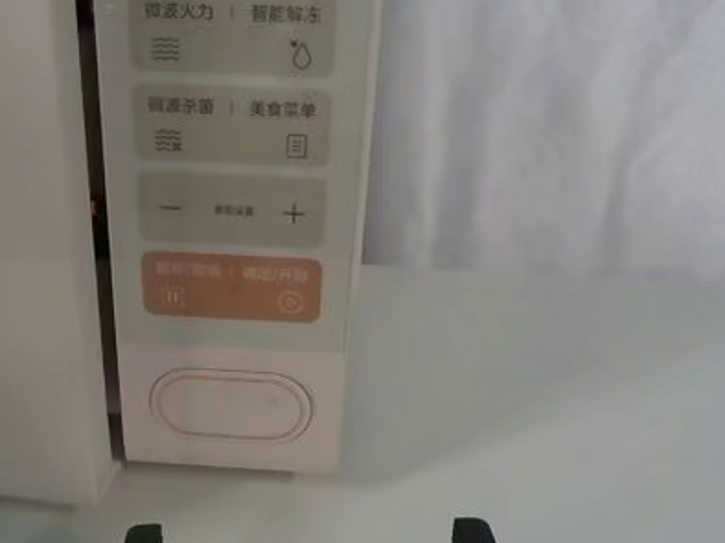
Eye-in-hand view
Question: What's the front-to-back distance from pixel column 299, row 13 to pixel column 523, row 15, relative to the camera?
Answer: From the camera, pixel column 523, row 15 is more distant than pixel column 299, row 13 by 31.4 cm.

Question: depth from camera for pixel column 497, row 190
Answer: The image puts pixel column 497, row 190 at a depth of 56.4 cm.

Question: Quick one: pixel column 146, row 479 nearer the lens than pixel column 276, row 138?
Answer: no

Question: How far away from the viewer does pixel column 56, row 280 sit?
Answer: The scene depth at pixel column 56, row 280 is 22.2 cm.

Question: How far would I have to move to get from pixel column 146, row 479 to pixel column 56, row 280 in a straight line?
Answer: A straight line from pixel column 146, row 479 to pixel column 56, row 280 would be 9.5 cm long.

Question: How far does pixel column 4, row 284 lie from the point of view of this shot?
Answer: Pixel column 4, row 284 sits 22.2 cm from the camera.

